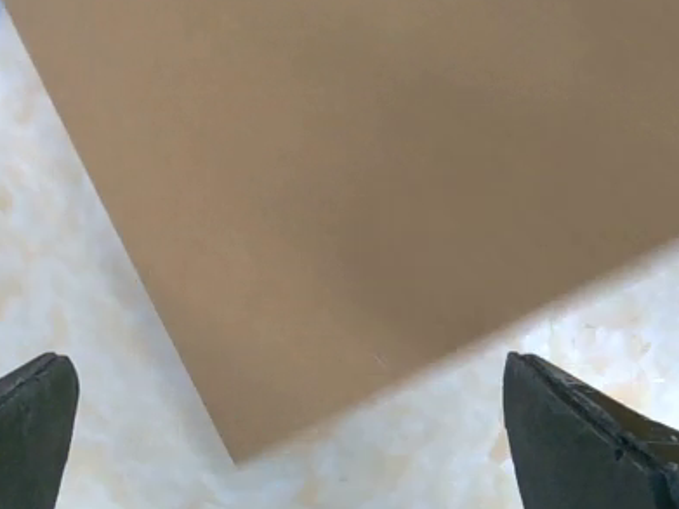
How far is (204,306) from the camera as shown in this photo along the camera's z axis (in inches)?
13.05

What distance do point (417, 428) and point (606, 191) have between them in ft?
0.729

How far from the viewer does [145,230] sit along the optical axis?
345 mm

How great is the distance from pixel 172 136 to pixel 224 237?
0.052m

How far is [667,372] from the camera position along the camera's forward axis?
40.1cm

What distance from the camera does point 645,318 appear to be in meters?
0.408

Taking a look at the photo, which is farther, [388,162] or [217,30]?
[217,30]

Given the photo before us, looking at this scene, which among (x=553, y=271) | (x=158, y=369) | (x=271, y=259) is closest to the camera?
(x=553, y=271)

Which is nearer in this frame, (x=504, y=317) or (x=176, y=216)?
(x=504, y=317)

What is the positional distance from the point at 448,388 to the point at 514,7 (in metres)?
0.233

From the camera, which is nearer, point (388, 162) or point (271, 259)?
point (388, 162)

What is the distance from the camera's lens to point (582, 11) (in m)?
0.237

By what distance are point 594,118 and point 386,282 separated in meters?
0.093

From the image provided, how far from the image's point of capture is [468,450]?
1.360 feet

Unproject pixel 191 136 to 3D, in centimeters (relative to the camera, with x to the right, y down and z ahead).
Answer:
(-6.5, -5.1, 32.6)

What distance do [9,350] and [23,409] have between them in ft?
1.352

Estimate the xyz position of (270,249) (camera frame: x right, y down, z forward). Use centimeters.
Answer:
(-2.9, -0.2, 31.1)

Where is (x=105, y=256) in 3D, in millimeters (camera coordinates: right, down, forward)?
(-155, 1, 485)

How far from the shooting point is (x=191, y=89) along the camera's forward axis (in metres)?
0.324

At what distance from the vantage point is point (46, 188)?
0.504m

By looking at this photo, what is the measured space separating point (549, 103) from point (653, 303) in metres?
0.205

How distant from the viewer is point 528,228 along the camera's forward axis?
0.253 meters

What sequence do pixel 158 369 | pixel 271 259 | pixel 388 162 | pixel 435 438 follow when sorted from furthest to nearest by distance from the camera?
1. pixel 158 369
2. pixel 435 438
3. pixel 271 259
4. pixel 388 162
